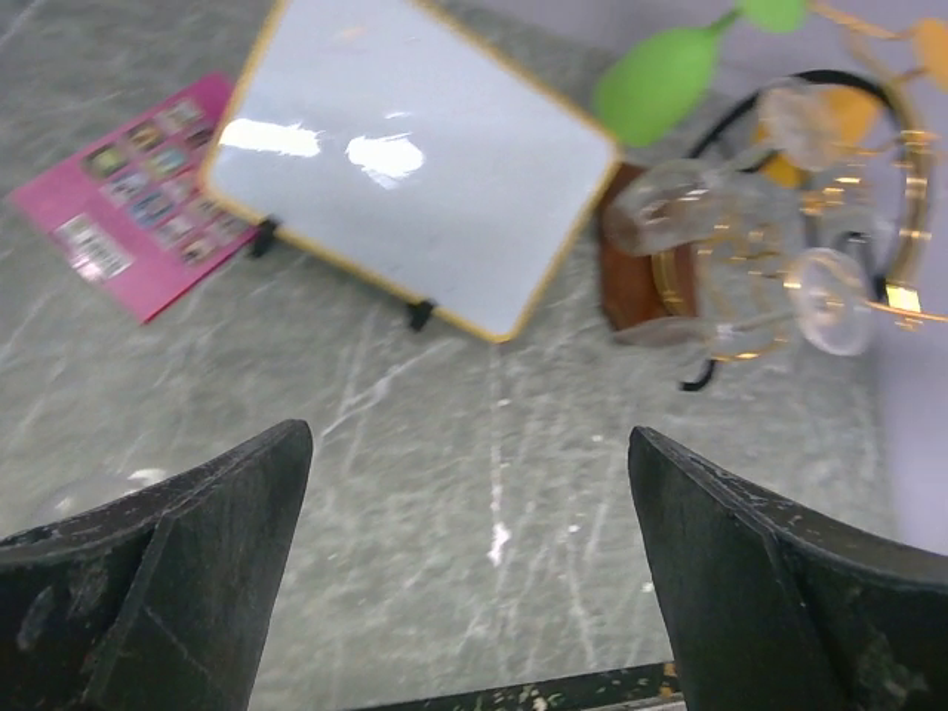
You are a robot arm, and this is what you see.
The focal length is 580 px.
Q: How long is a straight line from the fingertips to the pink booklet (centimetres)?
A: 43.6 cm
